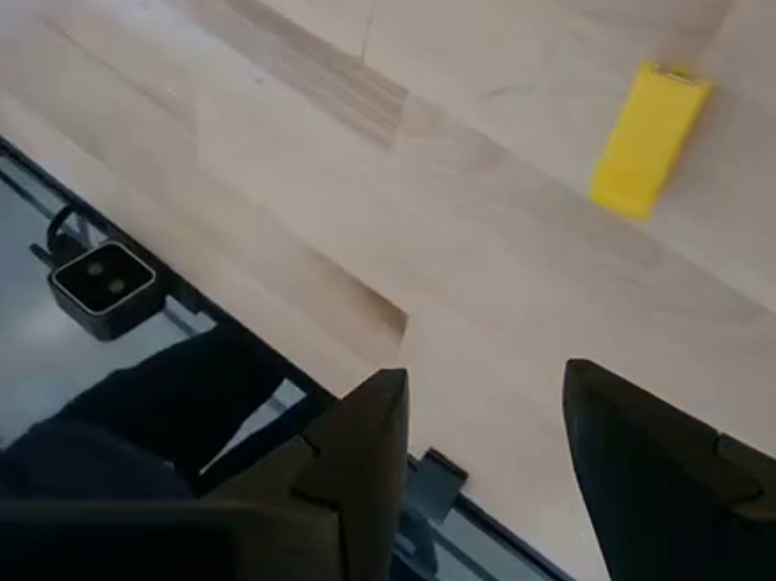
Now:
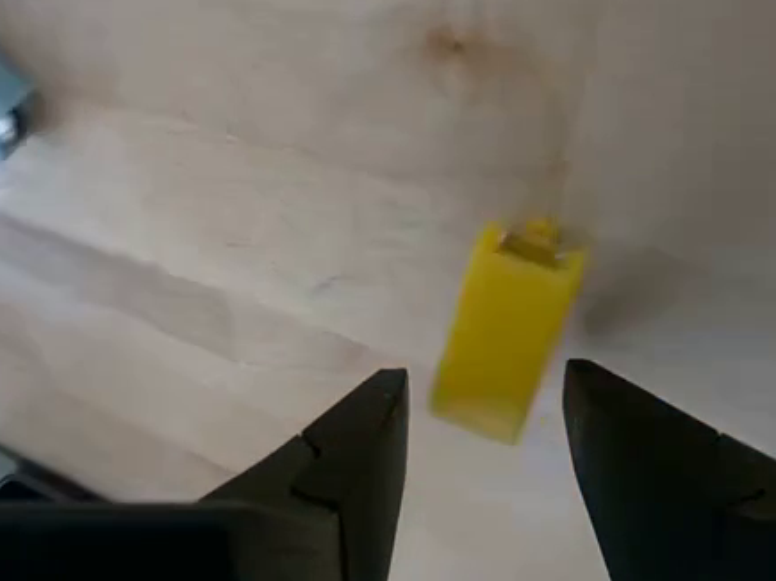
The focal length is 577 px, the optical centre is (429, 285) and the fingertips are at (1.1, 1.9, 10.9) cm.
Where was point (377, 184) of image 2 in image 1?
[572, 18]
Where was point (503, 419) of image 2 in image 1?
[639, 201]
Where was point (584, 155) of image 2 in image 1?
[732, 23]
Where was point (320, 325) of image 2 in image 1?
[476, 127]
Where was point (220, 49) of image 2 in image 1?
out of view
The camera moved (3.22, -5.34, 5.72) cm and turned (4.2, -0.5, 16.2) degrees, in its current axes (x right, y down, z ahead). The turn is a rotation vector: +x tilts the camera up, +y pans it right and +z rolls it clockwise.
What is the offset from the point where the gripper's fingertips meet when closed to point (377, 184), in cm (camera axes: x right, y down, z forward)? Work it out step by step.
In image 1: (572, 18)
Lens distortion: small
Without the rotation = (572, 18) rotated by (-4.2, 0.5, -16.2) degrees = (501, 38)
Shift in y = 38 - 184 = -146 px
Pixels from centre = 38 - 285 = -247 px
Depth = (focal length × move down - pixels from centre × move ahead) / shift = (577 × (-5.34) - (-247) × 5.72) / (-146) = (-3081.18 - (-1412.84)) / (-146) = -1668.34 / (-146) = 11.4 cm
Right of the camera = (x - centre x) × depth / focal length = (377 - 429) × 11.4 / 577 = -1.0 cm
Down from the camera = (y - centre y) × depth / focal length = (184 - 285) × 11.4 / 577 = -2.0 cm
From the fingertips = (right, down, depth) - fingertips = (-1.0, -2.0, 11.4) - (1.1, 1.9, 10.9) = (-2.1, -3.9, 0.5) cm
Would the fingertips close on that exact spot? no
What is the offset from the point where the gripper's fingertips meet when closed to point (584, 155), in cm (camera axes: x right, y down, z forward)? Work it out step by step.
In image 1: (732, 23)
Lens distortion: small
Without the rotation = (732, 23) rotated by (-4.2, 0.5, -16.2) degrees = (651, 0)
Shift in y = 0 - 155 = -155 px
Pixels from centre = 0 - 285 = -285 px
Depth = (focal length × move down - pixels from centre × move ahead) / shift = (577 × (-5.34) - (-285) × 5.72) / (-155) = (-3081.18 - (-1630.2)) / (-155) = -1450.98 / (-155) = 9.4 cm
Right of the camera = (x - centre x) × depth / focal length = (584 - 429) × 9.4 / 577 = 2.5 cm
Down from the camera = (y - centre y) × depth / focal length = (155 - 285) × 9.4 / 577 = -2.1 cm
From the fingertips = (right, down, depth) - fingertips = (2.5, -2.1, 9.4) - (1.1, 1.9, 10.9) = (1.4, -4.0, -1.5) cm
Would the fingertips close on that exact spot? no
